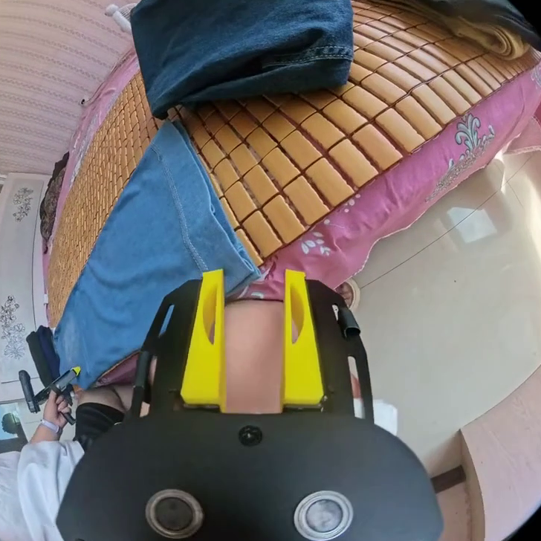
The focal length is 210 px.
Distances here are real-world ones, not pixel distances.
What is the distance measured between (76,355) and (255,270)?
0.729m

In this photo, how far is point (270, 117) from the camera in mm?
186

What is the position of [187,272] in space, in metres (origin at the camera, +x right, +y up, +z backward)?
(-0.095, -0.002, -0.226)

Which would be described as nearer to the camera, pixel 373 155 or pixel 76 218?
pixel 373 155

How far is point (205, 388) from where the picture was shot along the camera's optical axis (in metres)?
0.059

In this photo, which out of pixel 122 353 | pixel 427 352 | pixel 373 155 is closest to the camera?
pixel 373 155

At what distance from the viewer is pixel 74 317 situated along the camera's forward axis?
1.496 ft

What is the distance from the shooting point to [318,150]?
0.539 feet

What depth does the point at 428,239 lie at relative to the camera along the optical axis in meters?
0.539

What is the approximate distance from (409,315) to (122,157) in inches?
35.01

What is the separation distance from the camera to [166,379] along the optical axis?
59mm

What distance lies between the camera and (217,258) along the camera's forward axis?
0.198 metres

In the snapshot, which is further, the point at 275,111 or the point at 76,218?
the point at 76,218

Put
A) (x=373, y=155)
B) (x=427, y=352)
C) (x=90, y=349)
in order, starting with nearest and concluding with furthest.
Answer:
(x=373, y=155), (x=90, y=349), (x=427, y=352)

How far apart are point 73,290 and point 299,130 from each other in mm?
707

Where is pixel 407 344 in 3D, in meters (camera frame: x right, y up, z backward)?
(0.433, -0.226, -0.552)

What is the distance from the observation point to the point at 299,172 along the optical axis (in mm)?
172

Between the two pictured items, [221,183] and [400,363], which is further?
[400,363]

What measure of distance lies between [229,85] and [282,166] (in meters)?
0.103

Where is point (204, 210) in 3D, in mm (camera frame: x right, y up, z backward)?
(-69, 64, -207)

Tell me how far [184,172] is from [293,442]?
0.274m

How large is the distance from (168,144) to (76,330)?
625mm

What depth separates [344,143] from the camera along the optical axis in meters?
0.153
